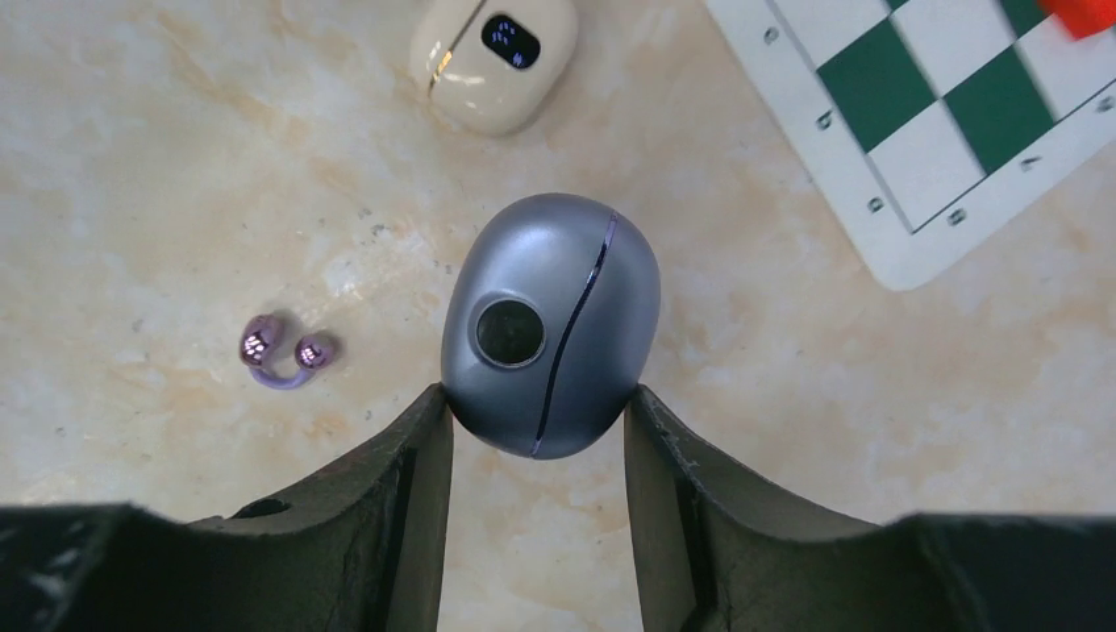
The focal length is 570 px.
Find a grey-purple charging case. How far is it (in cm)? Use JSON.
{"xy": [549, 341], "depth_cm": 12.3}
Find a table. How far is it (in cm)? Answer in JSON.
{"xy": [198, 158], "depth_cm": 19.0}
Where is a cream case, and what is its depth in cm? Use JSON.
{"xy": [498, 53], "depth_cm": 17.5}
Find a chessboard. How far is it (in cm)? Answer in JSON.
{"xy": [948, 119], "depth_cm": 21.7}
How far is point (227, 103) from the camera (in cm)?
18.9
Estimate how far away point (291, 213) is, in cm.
19.5
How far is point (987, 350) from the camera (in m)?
0.231
